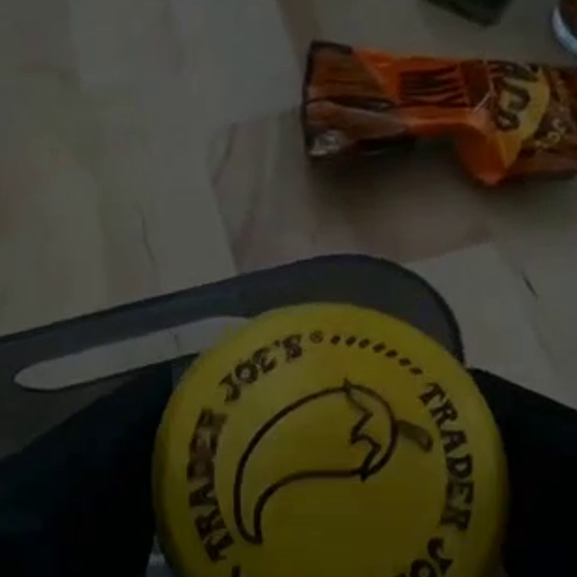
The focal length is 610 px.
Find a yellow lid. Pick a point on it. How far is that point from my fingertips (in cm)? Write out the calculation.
Where the fingertips would meet: at (324, 389), depth ≈ 10.9 cm
Yellow lid: at (329, 460), depth ≈ 7.5 cm
Ahead = object depth - fingertip depth = 7.5 - 10.9 = -3.4 cm
Right of the fingertips ≈ -0.3 cm
Down from the fingertips ≈ 0.3 cm
Total distance = sqrt(ahead^2 + right^2 + down^2) = sqrt((-3.4)^2 + (-0.3)^2 + 0.3^2) = 3.4 cm
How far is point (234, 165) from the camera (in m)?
0.238
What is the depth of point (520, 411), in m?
0.085
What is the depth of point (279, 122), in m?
0.245
